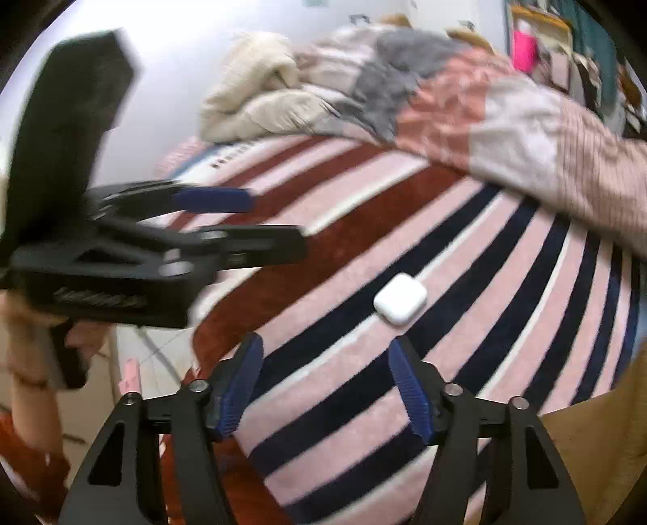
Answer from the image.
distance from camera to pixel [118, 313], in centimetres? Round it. 8 centimetres
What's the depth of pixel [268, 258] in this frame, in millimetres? 125 millimetres
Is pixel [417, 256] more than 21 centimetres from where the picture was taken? Yes
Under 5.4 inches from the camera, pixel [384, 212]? No
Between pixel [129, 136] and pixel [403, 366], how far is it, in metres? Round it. 1.64 metres
